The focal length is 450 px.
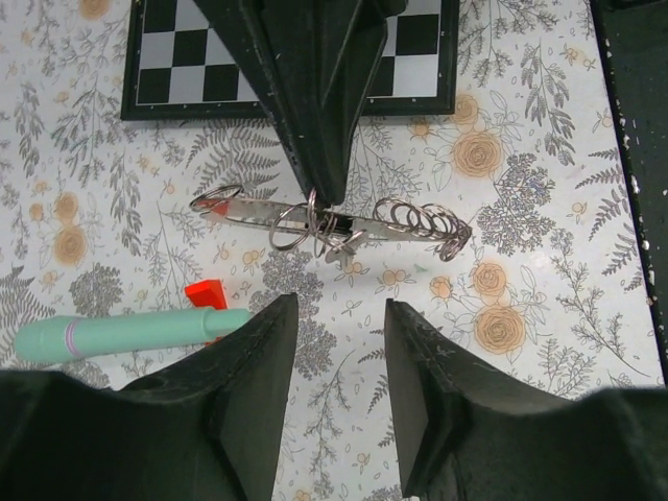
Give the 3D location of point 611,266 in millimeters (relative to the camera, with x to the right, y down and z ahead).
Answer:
(219, 13, 347)

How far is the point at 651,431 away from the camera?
0.101 feet

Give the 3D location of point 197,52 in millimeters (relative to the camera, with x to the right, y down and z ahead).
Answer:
(-129, -187, 427)

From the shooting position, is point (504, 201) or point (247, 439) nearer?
point (247, 439)

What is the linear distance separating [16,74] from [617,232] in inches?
24.63

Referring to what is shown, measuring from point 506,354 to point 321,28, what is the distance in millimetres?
303

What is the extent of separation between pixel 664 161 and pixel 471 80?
16.5cm

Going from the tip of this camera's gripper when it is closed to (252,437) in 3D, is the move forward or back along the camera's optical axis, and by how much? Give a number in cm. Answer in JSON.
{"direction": "back", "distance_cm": 6.2}

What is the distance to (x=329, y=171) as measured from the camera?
0.166 m

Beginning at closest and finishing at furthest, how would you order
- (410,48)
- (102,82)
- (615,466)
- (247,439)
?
(615,466) < (247,439) < (410,48) < (102,82)

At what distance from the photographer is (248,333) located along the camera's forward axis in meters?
0.110

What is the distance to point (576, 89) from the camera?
0.363 metres

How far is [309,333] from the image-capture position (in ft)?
1.315

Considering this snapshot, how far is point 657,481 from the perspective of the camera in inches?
1.13

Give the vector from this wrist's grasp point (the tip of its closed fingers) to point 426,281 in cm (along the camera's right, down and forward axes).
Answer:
(7.8, 0.6, 23.1)

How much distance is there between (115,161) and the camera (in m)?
0.464

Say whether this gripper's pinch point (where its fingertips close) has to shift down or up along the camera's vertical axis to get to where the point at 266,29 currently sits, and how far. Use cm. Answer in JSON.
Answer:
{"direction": "up", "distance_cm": 9.1}

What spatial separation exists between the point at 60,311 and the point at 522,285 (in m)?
0.451

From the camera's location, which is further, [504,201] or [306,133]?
[504,201]

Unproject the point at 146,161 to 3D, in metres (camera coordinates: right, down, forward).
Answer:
(-0.188, -0.090, 0.455)

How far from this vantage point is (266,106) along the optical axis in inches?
6.23

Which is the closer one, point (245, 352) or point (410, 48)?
point (245, 352)

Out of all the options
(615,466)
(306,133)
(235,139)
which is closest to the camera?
(615,466)

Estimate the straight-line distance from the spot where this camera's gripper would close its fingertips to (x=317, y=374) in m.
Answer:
0.263

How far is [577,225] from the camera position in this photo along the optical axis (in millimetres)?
355

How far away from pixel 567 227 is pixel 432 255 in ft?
0.359

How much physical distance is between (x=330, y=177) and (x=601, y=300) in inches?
11.25
